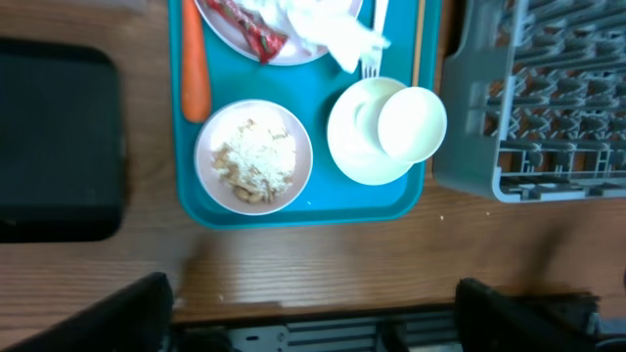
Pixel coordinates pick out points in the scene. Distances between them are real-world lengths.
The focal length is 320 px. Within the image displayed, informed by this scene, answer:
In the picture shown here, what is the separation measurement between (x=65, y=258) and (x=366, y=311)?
0.381 m

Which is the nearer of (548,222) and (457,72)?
(457,72)

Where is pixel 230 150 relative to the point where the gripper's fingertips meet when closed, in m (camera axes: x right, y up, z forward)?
(-0.091, 0.063, 0.252)

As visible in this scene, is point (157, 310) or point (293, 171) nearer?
point (157, 310)

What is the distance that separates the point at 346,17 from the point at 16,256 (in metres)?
0.433

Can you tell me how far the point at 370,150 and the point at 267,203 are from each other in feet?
0.431

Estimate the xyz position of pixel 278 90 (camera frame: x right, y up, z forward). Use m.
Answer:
(-0.042, 0.100, 0.366)

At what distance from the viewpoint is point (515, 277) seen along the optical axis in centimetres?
51.5

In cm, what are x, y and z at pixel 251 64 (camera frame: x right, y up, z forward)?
(-7.0, 12.6, 35.4)

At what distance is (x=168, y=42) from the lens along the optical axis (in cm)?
33.3

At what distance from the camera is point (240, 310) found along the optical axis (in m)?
0.410

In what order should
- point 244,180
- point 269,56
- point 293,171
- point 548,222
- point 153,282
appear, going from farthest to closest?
point 548,222 → point 293,171 → point 244,180 → point 269,56 → point 153,282

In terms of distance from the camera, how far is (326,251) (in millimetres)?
424

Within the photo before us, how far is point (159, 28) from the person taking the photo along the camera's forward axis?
32.8 centimetres

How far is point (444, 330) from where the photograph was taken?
47.7 cm

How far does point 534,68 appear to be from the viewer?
42.8cm

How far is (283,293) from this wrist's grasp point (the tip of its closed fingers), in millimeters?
349

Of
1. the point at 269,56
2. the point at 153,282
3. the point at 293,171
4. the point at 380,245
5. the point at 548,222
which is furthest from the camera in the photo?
the point at 548,222

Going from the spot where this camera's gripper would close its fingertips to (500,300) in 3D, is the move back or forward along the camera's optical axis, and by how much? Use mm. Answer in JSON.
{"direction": "back", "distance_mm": 20}

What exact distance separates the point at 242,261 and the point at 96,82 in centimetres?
25.3

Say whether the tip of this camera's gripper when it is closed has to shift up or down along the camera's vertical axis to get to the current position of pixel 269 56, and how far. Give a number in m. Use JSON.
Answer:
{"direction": "up", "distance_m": 0.153}

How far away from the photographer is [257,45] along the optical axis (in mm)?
310

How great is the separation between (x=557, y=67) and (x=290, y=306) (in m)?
0.490

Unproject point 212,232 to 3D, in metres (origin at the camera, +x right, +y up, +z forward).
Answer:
(-0.122, -0.066, 0.382)

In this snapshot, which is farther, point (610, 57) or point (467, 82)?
point (610, 57)

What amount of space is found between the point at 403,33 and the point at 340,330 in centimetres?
39.4

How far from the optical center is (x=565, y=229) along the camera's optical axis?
0.522m
